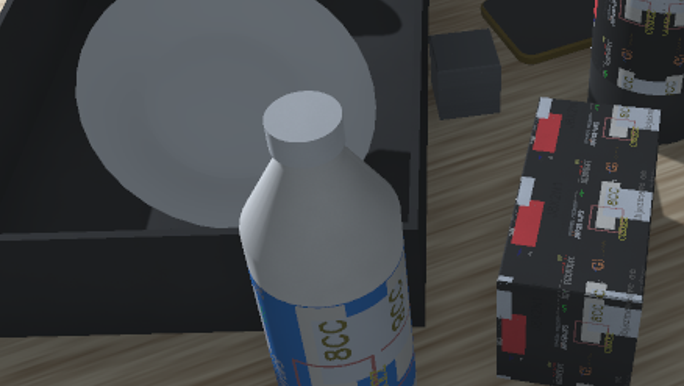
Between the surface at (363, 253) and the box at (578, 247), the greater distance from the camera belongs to the box at (578, 247).
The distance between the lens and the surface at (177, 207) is 0.58 m.
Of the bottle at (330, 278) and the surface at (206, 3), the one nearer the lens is the bottle at (330, 278).
